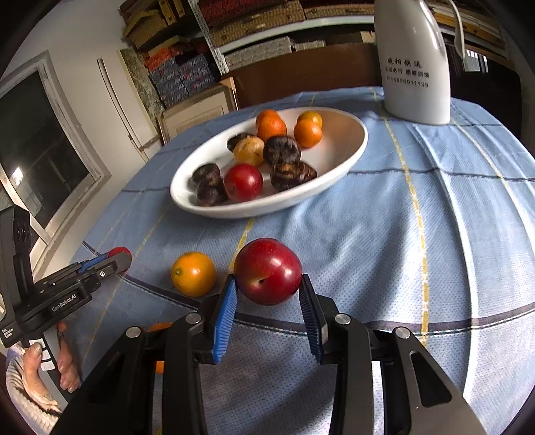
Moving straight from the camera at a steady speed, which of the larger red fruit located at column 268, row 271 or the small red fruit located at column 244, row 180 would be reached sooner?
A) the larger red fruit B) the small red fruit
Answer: A
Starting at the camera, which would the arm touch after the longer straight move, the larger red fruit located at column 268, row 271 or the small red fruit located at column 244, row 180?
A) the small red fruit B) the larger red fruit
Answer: A
